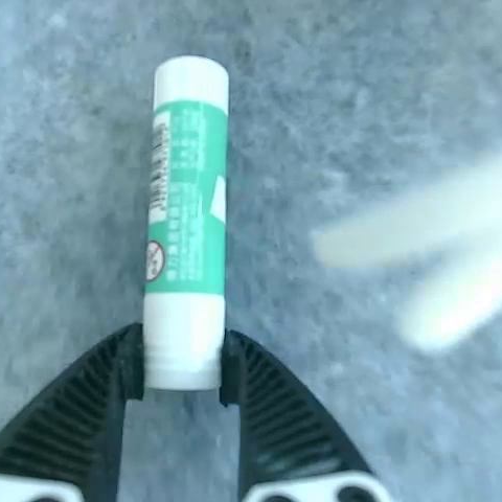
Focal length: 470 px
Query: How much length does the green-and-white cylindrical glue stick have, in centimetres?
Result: Roughly 8.1 cm.
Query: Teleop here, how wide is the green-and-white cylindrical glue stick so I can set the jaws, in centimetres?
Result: Maybe 1.9 cm.
